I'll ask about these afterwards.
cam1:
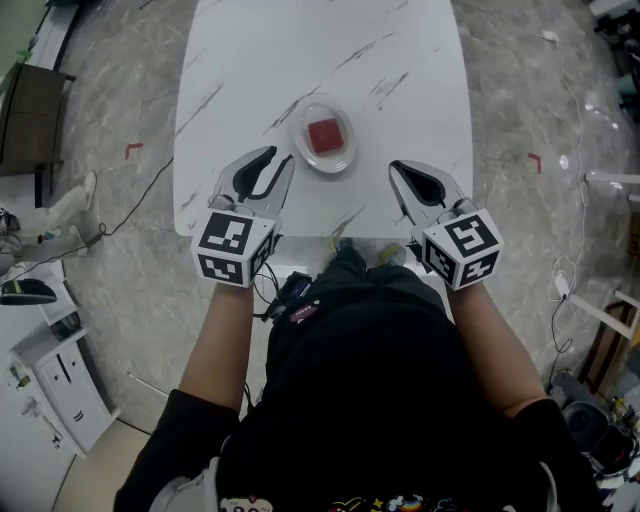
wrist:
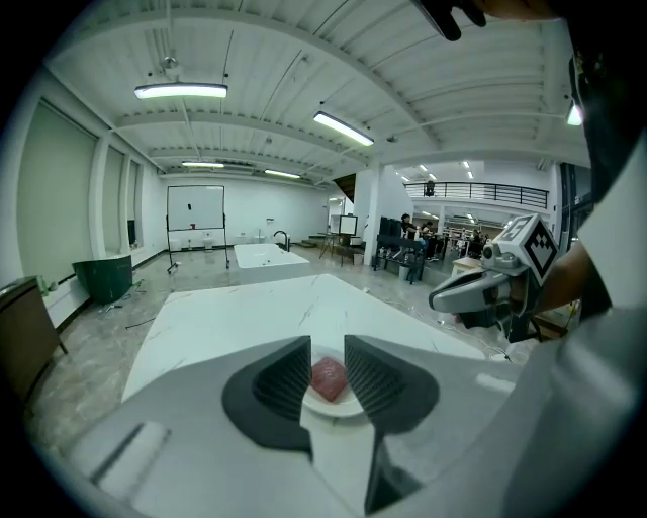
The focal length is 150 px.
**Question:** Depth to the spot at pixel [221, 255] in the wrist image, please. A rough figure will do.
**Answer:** 4.1 m.

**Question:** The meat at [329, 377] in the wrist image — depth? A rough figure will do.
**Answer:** 0.2 m.

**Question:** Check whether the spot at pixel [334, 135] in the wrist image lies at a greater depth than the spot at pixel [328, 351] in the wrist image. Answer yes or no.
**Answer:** Yes.

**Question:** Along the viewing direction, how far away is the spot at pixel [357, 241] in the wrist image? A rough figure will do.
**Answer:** 4.7 m.

